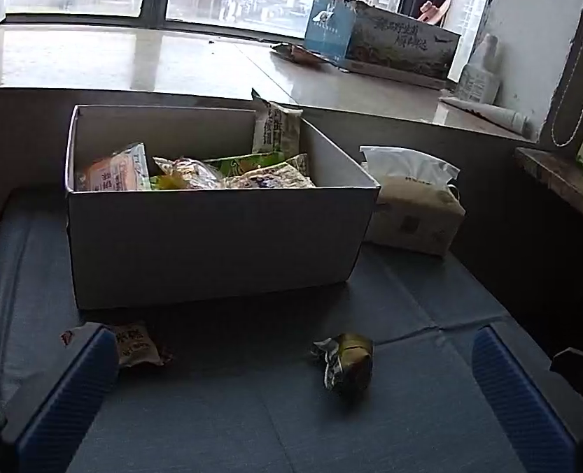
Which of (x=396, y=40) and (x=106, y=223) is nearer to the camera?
(x=106, y=223)

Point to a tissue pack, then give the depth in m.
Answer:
(413, 199), 0.519 m

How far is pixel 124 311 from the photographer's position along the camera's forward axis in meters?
0.362

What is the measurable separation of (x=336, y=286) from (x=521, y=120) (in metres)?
0.608

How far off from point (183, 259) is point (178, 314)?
0.179ft

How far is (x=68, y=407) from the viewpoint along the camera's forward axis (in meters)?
0.082

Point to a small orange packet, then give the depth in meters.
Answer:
[138,344], 0.317 meters

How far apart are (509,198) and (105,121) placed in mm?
777

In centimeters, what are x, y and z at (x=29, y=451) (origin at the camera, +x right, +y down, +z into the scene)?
(-5.1, 4.3, 6.5)

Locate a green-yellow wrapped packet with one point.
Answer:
(347, 360)

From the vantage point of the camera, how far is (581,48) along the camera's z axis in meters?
0.661

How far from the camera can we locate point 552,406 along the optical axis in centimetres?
7.4

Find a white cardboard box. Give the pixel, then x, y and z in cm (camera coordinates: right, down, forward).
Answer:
[222,239], at (-6.0, 0.3, 36.8)

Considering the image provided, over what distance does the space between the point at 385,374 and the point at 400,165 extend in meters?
0.277

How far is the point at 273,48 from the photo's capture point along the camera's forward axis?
89.2 cm

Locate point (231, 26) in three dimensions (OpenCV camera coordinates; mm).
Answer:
(-158, -540, 1009)

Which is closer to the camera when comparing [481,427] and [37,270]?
[481,427]

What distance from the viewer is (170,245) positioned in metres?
0.349

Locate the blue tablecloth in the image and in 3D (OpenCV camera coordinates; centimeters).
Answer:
(277, 471), at (-1.0, 16.6, 27.0)

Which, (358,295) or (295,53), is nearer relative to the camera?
(358,295)

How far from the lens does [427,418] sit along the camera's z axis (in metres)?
0.335

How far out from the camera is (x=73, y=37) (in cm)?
68.8
